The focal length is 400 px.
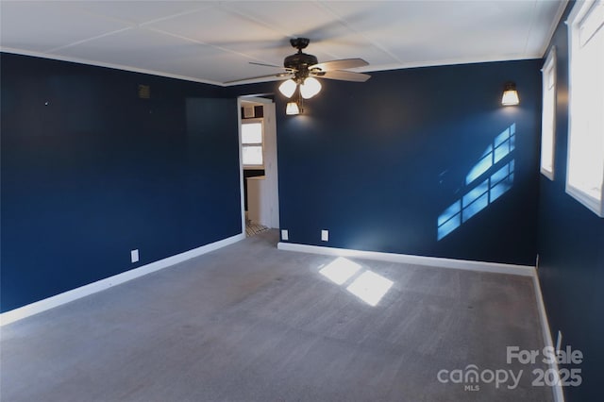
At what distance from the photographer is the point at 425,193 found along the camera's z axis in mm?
4535

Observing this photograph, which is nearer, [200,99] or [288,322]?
[288,322]

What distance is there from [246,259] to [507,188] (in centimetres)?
308

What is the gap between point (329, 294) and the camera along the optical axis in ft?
12.3

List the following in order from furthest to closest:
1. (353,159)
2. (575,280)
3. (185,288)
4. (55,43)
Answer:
(353,159) > (185,288) > (55,43) > (575,280)

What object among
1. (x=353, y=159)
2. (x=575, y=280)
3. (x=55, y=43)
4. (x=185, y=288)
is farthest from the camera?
(x=353, y=159)

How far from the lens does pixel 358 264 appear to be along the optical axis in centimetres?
468

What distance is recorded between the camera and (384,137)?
466cm

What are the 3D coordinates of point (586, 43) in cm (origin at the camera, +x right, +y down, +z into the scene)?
(145, -80, 204)

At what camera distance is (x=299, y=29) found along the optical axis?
295 cm

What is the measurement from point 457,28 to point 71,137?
3472 mm

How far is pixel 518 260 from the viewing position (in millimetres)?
4199

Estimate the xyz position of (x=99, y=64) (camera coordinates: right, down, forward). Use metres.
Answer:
(-1.99, -1.34, 3.92)

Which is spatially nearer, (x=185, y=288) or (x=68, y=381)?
(x=68, y=381)

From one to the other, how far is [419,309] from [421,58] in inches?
98.4

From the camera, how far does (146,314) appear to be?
11.1 feet

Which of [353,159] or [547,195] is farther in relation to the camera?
[353,159]

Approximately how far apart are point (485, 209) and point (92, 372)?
385 cm

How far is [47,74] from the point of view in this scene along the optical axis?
3.54m

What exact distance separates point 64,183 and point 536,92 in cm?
461

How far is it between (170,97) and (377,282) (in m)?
3.17

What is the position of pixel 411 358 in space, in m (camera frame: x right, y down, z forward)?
(0.72, 1.04, 2.63)

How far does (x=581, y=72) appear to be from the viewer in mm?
2152
